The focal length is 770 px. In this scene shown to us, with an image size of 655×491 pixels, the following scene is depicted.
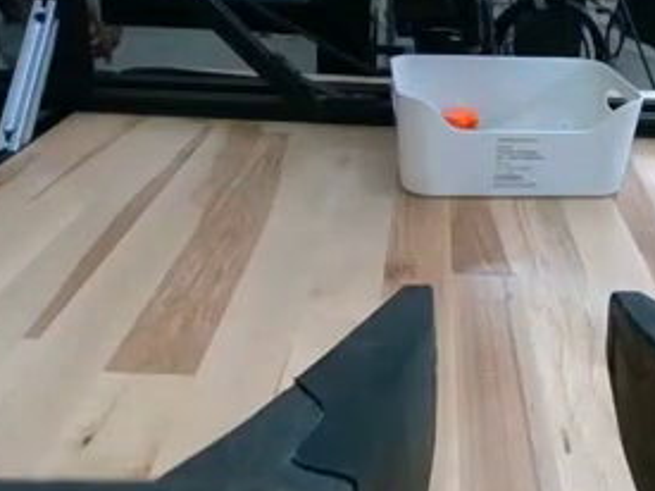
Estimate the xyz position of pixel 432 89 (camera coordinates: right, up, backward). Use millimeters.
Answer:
(97, 143, -698)

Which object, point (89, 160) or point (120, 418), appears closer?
point (120, 418)

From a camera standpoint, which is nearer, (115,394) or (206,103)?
(115,394)

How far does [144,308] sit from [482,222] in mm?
242

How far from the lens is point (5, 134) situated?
700mm

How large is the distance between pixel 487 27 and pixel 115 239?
0.371 metres

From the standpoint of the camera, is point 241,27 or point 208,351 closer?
point 208,351

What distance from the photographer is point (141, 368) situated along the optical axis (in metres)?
0.416

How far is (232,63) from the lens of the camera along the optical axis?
97.3 centimetres

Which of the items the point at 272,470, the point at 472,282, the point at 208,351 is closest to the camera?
the point at 272,470

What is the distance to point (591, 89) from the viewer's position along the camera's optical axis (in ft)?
2.178

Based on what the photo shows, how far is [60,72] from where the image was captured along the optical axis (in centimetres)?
76.7

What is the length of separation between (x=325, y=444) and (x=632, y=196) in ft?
1.937

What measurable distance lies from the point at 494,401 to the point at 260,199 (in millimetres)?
280

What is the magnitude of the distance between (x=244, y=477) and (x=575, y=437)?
326 mm

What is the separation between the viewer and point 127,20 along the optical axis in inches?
43.86

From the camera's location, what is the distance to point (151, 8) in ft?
3.552

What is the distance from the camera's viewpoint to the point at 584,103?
67.3cm

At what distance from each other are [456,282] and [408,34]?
0.314 meters

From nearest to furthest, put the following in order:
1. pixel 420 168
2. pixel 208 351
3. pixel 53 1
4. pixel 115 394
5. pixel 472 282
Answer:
1. pixel 115 394
2. pixel 208 351
3. pixel 472 282
4. pixel 420 168
5. pixel 53 1

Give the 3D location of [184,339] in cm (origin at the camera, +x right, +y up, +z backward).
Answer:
(-7.4, -4.9, -43.7)

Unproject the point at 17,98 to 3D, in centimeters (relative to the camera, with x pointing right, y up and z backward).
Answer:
(-26.4, 12.8, -71.1)

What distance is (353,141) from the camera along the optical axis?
71.7 centimetres
